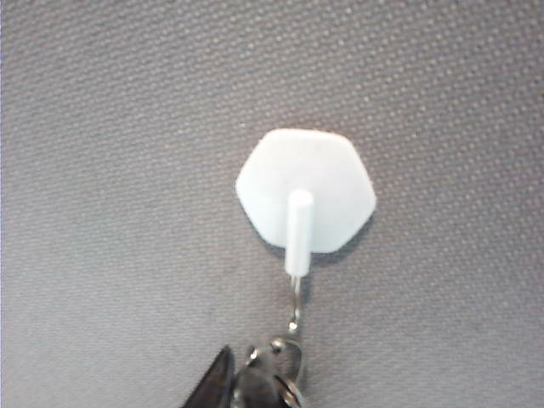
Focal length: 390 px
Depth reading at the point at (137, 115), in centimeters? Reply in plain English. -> 9.3 centimetres.
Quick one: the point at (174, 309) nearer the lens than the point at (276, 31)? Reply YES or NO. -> NO.
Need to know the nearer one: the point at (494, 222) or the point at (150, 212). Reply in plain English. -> I'd say the point at (494, 222).
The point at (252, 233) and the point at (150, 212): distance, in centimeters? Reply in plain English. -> About 2.9 centimetres.
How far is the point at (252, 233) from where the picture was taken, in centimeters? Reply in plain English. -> Somewhere near 10.1 centimetres.
